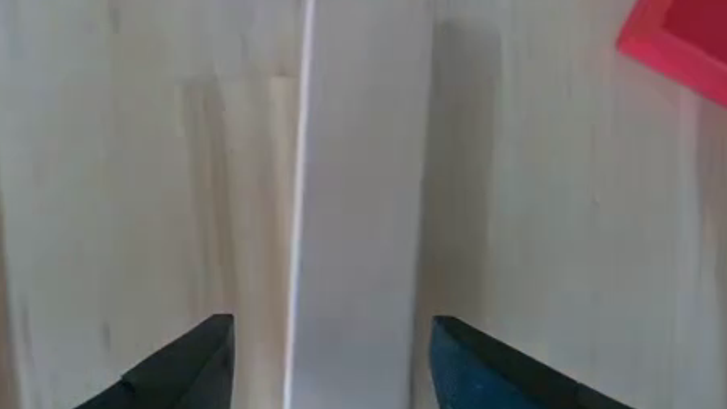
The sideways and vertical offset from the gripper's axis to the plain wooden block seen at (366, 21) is 6 millimeters right and 64 millimeters up.
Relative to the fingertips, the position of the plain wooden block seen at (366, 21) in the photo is higher.
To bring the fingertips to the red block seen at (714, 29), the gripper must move 88 millimeters right, 63 millimeters up and 34 millimeters forward.
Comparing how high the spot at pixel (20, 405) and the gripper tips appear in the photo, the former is lower.
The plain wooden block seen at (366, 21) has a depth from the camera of 115 millimeters.
